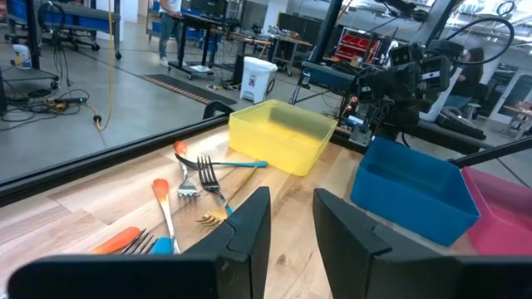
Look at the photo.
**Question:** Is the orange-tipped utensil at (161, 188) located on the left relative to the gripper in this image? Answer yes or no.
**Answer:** yes

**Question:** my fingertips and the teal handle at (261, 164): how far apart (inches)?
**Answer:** approx 15.2 in

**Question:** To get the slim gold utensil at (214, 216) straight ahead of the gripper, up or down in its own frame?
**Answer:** It's down in the gripper's frame.

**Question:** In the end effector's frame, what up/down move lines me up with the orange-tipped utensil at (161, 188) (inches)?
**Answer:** Shift 4.6 in down.

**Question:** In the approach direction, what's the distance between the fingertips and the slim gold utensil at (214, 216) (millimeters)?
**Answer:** About 200 mm.

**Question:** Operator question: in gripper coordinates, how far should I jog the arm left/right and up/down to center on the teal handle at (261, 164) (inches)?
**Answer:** Move 1.0 in left and 5.3 in down.

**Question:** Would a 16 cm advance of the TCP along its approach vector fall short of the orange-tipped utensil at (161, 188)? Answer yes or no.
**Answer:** yes

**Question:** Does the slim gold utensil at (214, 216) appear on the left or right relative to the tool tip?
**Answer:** Easy: left.

